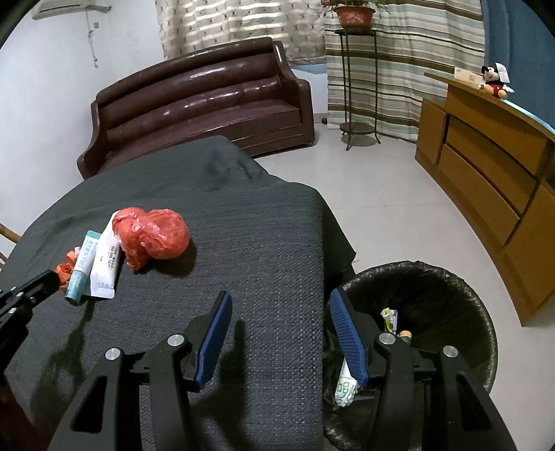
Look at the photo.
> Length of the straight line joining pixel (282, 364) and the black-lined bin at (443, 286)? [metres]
0.245
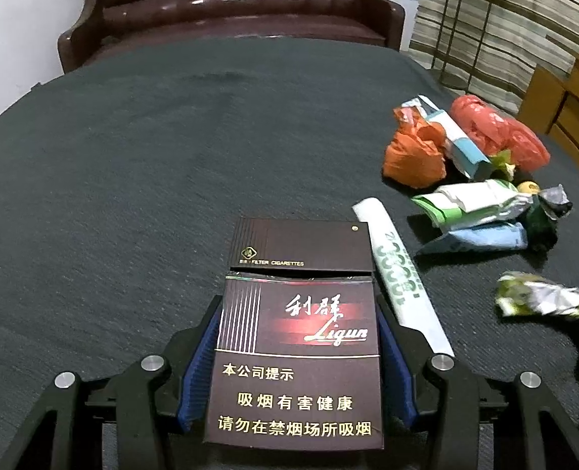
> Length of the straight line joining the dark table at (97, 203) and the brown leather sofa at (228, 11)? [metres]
1.892
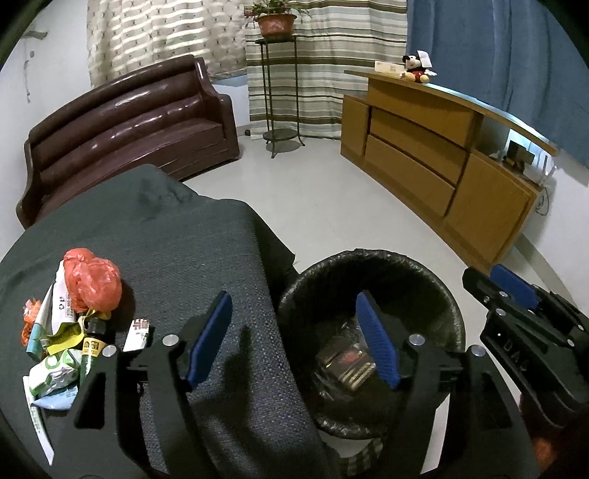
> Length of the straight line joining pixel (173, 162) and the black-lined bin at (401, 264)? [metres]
1.578
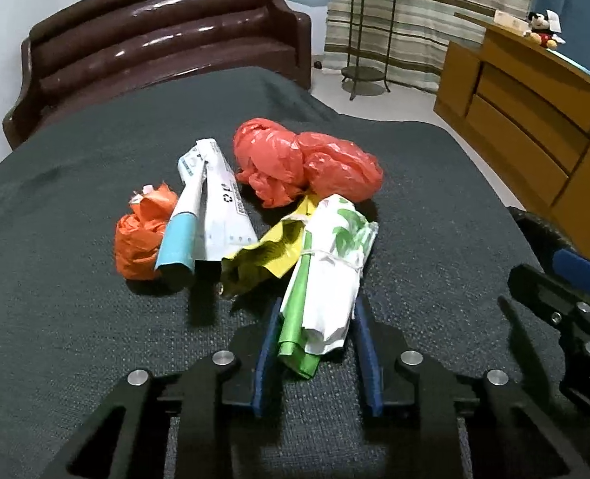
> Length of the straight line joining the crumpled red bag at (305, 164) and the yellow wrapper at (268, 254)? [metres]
0.057
